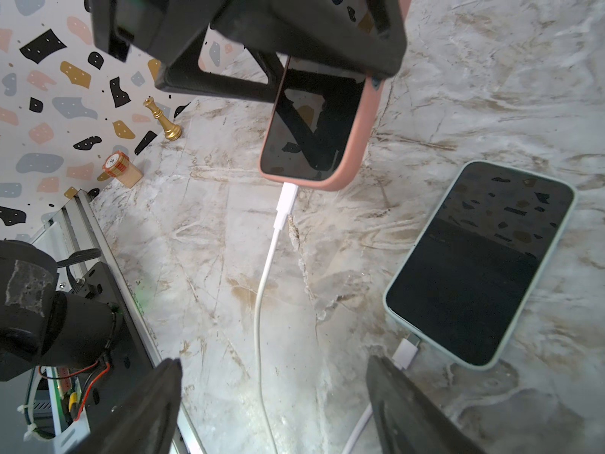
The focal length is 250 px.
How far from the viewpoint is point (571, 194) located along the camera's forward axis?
201 millimetres

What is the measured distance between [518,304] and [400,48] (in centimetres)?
16.8

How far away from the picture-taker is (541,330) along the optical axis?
179 mm

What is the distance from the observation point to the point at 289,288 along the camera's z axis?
0.776 feet

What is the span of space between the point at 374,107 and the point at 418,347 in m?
0.158

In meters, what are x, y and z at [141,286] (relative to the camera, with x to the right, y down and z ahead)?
(-0.195, 0.067, 0.289)

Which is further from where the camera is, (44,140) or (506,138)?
(44,140)

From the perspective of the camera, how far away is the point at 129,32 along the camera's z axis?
0.258ft

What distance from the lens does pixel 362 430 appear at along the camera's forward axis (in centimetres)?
17.7

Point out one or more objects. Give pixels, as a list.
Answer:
- charging cable (264, 283)

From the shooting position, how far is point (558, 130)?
0.239 metres

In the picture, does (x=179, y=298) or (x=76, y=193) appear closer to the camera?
(x=179, y=298)

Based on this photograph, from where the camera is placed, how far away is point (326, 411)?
186 millimetres

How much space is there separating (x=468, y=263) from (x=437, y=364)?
7.0 cm

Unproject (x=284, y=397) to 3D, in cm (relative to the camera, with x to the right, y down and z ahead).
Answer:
(-1.5, 12.3, 19.7)

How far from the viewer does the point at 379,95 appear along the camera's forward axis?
0.366 ft

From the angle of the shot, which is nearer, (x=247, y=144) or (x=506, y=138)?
(x=506, y=138)

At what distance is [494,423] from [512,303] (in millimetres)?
68
